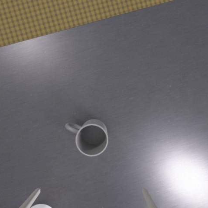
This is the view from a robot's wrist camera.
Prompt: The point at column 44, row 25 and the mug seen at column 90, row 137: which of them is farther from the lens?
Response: the point at column 44, row 25

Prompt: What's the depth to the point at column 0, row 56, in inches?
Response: 17.4 inches

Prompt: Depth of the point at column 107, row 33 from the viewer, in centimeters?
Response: 44.5 centimeters

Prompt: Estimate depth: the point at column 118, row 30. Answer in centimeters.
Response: 44.5 centimeters

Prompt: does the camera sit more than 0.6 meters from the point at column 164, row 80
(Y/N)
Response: N

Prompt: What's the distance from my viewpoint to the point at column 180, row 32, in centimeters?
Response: 44.7 centimeters

